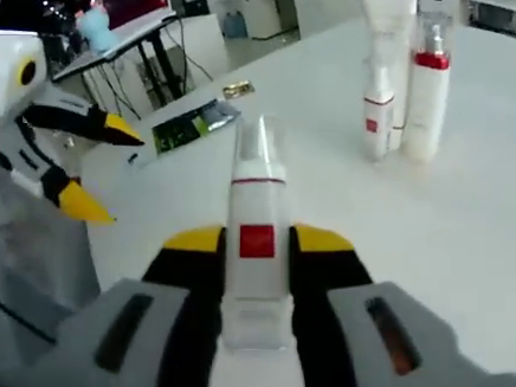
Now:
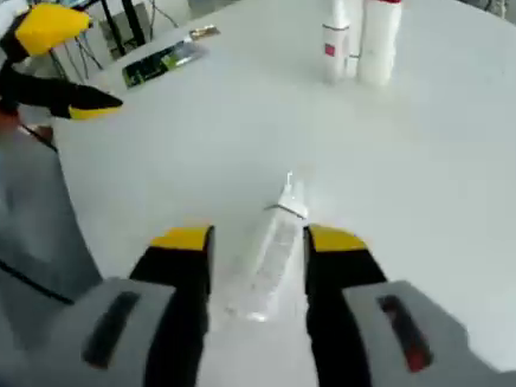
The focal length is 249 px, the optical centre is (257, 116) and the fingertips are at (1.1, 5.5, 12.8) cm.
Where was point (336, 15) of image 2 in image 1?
[378, 85]
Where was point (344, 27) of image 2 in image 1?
[388, 100]
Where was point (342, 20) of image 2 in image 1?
[385, 91]
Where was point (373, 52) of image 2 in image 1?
[420, 125]
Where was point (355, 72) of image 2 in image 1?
[399, 144]
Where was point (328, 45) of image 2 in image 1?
[370, 120]
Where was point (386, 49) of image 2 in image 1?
[434, 121]
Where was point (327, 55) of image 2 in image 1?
[369, 131]
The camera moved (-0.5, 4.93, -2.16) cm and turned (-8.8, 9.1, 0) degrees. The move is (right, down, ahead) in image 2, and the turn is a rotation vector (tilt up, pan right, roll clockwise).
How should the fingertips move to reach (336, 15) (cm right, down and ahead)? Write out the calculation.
Match in image 1: (378, 85)
Lens distortion: too large to triangulate
Depth by eye ~ 25.4 cm
Right of the camera ~ 8.9 cm
Down from the camera ~ -11.3 cm
Offset = (right, down, depth) - fingertips = (8.9, -11.3, 25.4) - (1.1, 5.5, 12.8) = (7.8, -16.8, 12.6) cm
Between the fingers? no
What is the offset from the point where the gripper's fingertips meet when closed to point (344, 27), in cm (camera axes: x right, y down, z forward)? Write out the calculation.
Match in image 1: (388, 100)
Lens distortion: too large to triangulate
Depth by eye ~ 25.8 cm
Right of the camera ~ 10.0 cm
Down from the camera ~ -10.1 cm
Offset = (right, down, depth) - fingertips = (10.0, -10.1, 25.8) - (1.1, 5.5, 12.8) = (8.9, -15.6, 13.0) cm
Between the fingers? no
